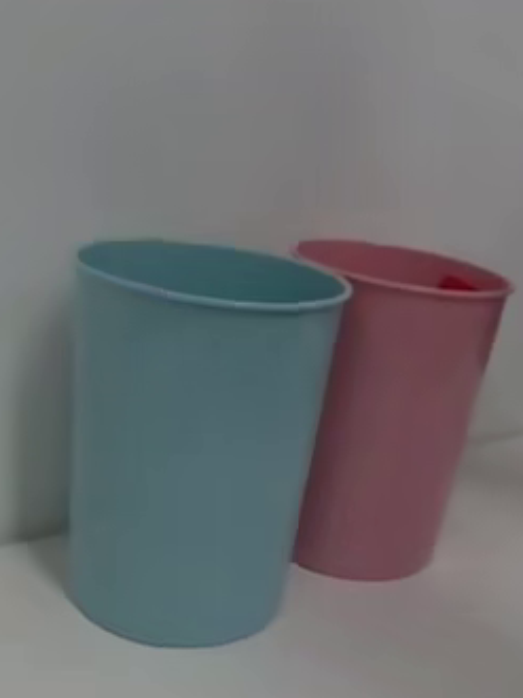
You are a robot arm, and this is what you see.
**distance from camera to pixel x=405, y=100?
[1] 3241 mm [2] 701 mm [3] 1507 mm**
[2]

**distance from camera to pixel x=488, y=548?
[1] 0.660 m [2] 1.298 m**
[1]

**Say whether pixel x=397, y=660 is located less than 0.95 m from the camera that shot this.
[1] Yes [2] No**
[1]

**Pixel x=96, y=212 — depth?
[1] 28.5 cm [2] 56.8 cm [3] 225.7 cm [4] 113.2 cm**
[2]

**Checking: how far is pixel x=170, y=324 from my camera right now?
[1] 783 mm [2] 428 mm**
[2]

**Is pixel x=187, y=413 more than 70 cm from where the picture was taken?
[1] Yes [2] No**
[2]

